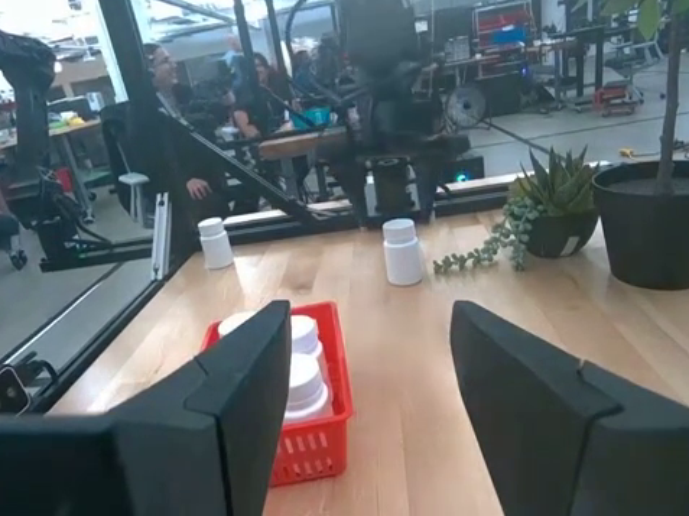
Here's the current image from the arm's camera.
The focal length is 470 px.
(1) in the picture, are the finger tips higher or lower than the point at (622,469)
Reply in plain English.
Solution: The finger tips are higher in the picture.
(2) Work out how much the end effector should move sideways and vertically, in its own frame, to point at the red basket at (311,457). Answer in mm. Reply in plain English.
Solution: The in-plane displacement from the gripper axis to the red basket at (311,457) amounts to 21 millimetres left and 165 millimetres down.
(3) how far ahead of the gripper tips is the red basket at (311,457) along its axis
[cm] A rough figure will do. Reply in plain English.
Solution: The forward offset of the red basket at (311,457) from the gripper's fingertips along the approach axis is 13 centimetres.
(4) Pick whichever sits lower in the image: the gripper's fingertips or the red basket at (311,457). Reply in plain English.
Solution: In the image, the red basket at (311,457) appears lower than the gripper's fingertips.
